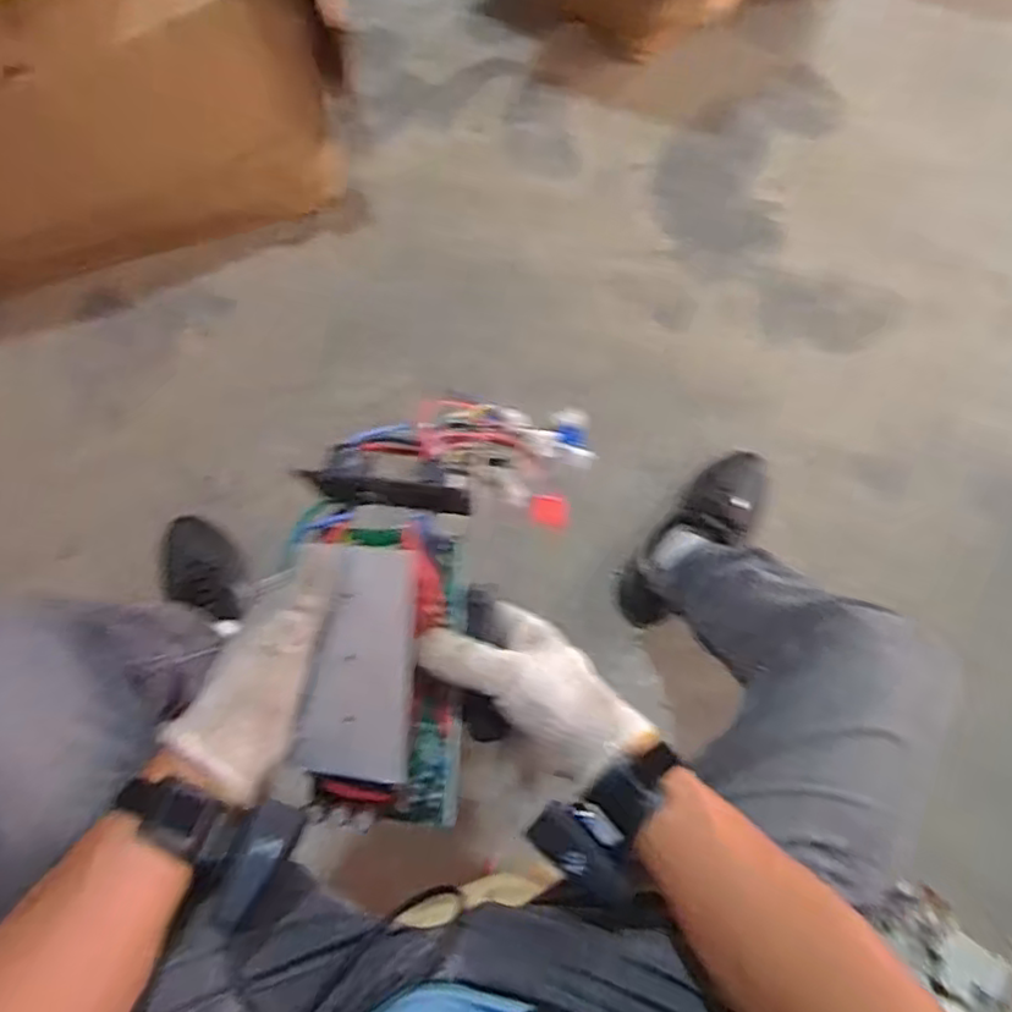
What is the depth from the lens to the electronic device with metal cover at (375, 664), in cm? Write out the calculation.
Opposite edges: (409, 513), (405, 821)
True size parallel to the image plane ~ 20.3 cm
Apparent size = sqrt((409 - 405)**2 + (821 - 513)**2) = 308 px
Focal length ~ 780 px
Depth = focal length * true size / apparent size = 780 * 20.3 / 308 = 51.4 cm
